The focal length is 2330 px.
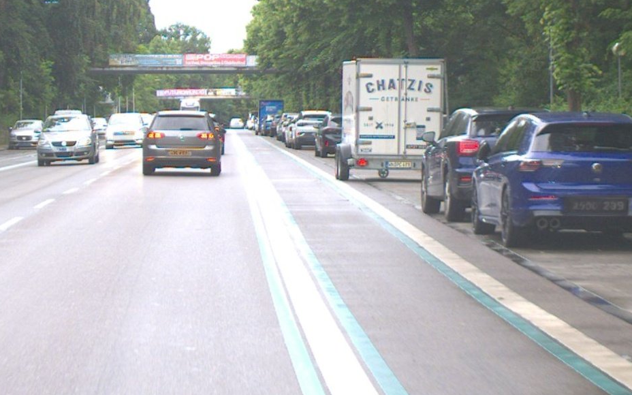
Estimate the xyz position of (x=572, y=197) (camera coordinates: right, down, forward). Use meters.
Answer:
(2.66, 0.00, 24.40)

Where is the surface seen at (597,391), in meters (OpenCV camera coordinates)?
(1.50, 1.02, 12.55)

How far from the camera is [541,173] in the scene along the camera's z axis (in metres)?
24.8

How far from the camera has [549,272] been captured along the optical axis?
68.8 ft

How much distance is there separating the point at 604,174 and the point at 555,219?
28.3 inches

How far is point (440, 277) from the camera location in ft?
65.6

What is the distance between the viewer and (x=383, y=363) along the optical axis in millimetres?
13608

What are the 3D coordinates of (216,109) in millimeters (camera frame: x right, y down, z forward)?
(-2175, -1910, 51367)

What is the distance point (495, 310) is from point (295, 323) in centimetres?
198

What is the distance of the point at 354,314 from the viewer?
16366mm

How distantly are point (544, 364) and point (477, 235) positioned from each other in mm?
12566

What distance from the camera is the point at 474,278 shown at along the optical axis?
786 inches

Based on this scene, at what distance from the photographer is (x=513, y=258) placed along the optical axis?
75.0 ft

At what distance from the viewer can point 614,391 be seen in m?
12.7

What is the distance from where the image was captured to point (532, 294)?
18.6 m

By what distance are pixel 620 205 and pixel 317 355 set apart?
1105 centimetres
